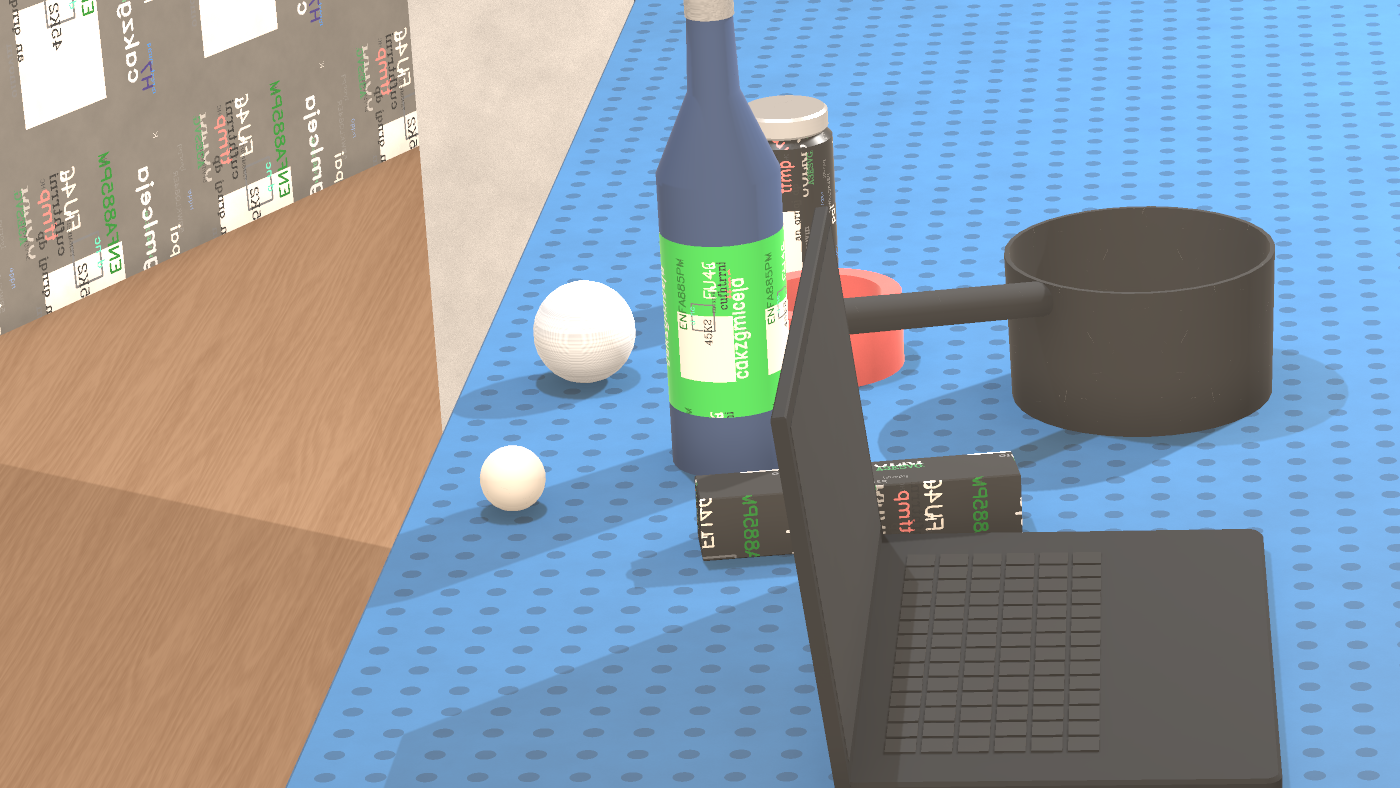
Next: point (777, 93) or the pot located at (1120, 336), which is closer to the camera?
The pot located at (1120, 336)
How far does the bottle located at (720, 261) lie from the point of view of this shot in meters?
~2.60 meters
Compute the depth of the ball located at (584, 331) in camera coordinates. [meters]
~2.78 meters
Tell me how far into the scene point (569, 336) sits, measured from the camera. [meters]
~2.78 meters
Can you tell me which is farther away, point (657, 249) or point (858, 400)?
Point (657, 249)
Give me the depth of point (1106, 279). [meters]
~2.81 meters
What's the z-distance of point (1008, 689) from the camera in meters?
~2.31 meters
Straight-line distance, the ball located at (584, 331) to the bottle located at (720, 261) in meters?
~0.20 meters
